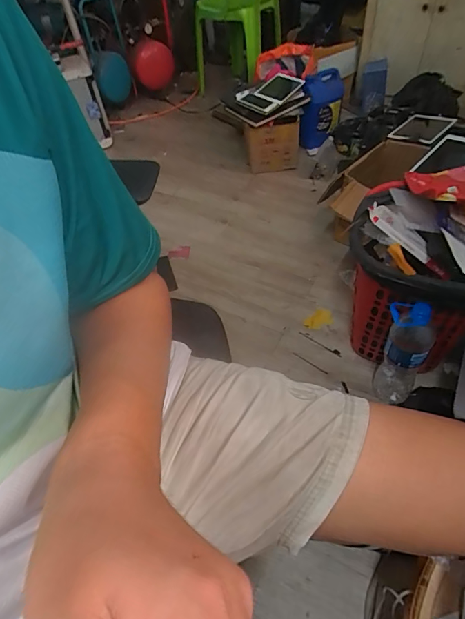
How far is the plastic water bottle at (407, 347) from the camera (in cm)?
83.9
